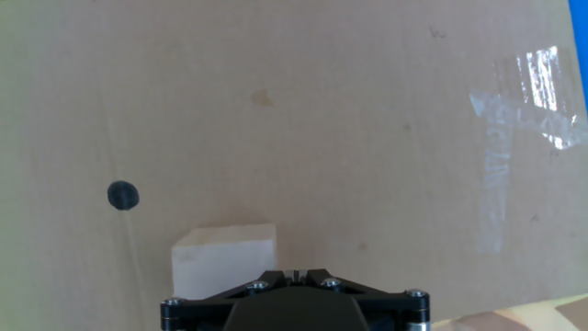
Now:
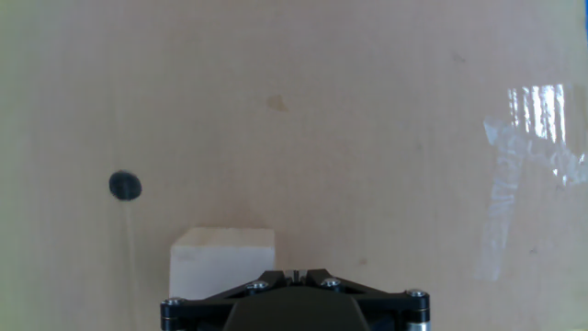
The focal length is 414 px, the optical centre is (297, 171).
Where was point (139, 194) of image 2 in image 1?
[137, 202]
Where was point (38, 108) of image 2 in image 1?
[32, 129]
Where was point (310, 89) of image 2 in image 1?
[292, 81]
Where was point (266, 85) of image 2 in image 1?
[249, 82]
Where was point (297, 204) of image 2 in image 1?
[291, 196]
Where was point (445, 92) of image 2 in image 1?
[427, 70]
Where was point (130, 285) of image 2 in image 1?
[138, 290]
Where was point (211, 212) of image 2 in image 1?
[208, 212]
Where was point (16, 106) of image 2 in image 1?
[11, 128]
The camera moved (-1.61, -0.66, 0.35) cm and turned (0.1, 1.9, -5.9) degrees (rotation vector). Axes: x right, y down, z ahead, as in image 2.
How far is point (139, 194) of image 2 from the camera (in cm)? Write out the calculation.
Same point in image 1: (137, 202)
Lens distortion: small
Without the rotation = (137, 202) rotated by (-0.1, -1.9, 5.9) degrees = (119, 186)
Disparity in x = 119 − 139 = -20 px
Pixels from centre = 119 − 297 = -178 px
Depth = (focal length × move right − pixels from centre × move ahead) / disparity = (414 × (-1.61) − (-178) × 0.35) / (-20) = (-666.54 − (-62.3)) / (-20) = -604.24 / (-20) = 30.2 cm
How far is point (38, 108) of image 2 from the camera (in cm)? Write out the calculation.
Same point in image 1: (32, 129)
Lens distortion: small
Without the rotation = (32, 129) rotated by (-0.1, -1.9, 5.9) degrees = (18, 100)
Disparity in x = 18 − 38 = -20 px
Pixels from centre = 18 − 297 = -279 px
Depth = (focal length × move right − pixels from centre × move ahead) / disparity = (414 × (-1.61) − (-279) × 0.35) / (-20) = (-666.54 − (-97.65)) / (-20) = -568.89 / (-20) = 28.4 cm
